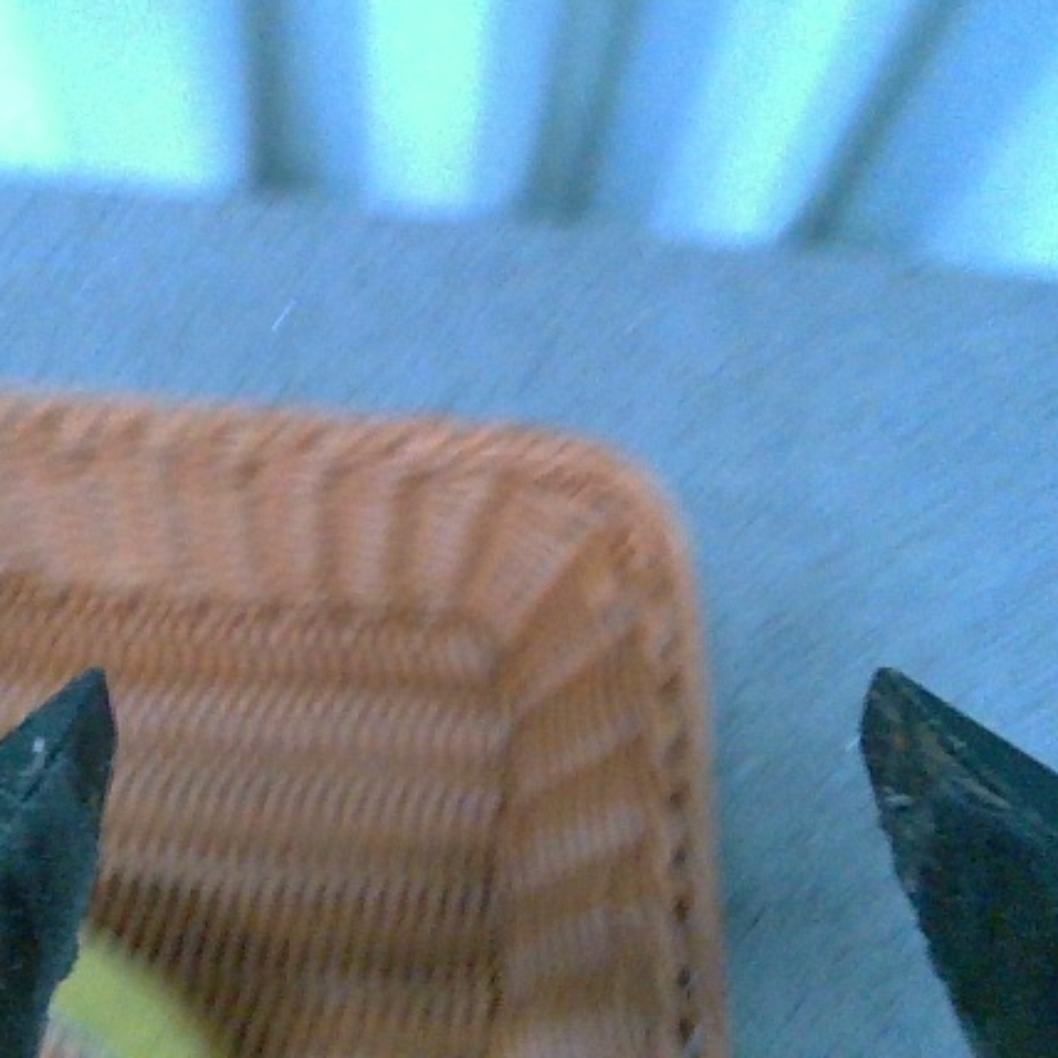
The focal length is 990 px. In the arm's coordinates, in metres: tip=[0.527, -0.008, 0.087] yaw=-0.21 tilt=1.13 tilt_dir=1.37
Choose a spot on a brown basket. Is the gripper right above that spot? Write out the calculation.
Brown basket: at (406, 824)
Where the gripper would land: (421, 961)
Gap right in the image ≈ -0.005 m
Gap up in the image ≈ 0.033 m
Image right, in the arm's axes = (cos(yaw), sin(yaw)) = (cos(-0.21), sin(-0.21)) = (0.978, -0.208)
Image up, in the arm's axes = (-sin(yaw), cos(yaw)) = (0.208, 0.978)
Move = gap right × image right + gap up × image up = -0.005 × (0.978, -0.208) + 0.033 × (0.208, 0.978) = (0.002, 0.033) m
New position = tip + move = (0.527, -0.008) + (0.002, 0.033) = (0.529, 0.025) m
Length of the move = √(0.002² + 0.033²) = 0.033 m
Lined up (within 0.02 m)? 0.033 ≥ 0.02, so no
